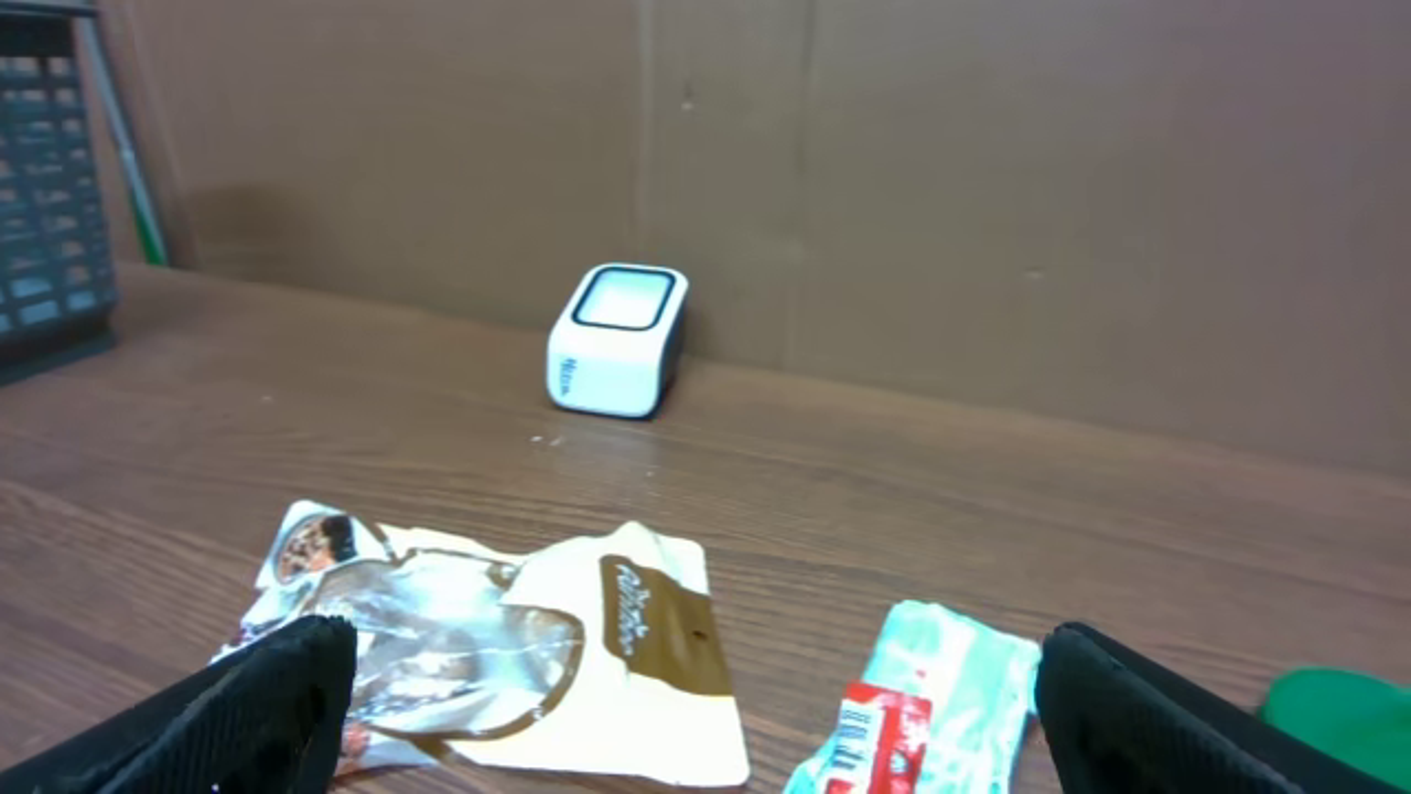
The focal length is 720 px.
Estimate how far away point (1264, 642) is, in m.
0.357
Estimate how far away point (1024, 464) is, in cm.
51.5
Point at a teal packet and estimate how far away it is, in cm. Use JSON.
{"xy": [938, 706], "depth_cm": 28.5}
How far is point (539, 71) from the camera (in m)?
0.643
